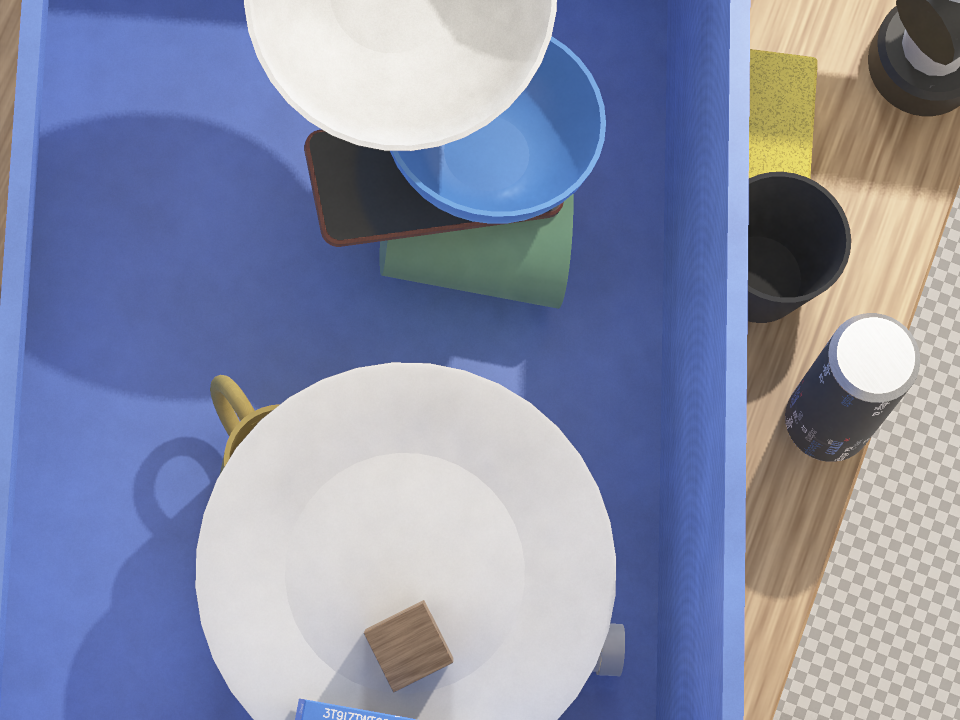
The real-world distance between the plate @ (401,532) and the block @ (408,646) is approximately 0.07m.
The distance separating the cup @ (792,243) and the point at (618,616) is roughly 0.26m.
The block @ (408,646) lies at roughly 2.08m from the camera.
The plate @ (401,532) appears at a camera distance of 2.12m.
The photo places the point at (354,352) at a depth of 2.25m.
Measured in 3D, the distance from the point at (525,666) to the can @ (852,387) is 0.24m.
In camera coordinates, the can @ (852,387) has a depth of 2.14m.
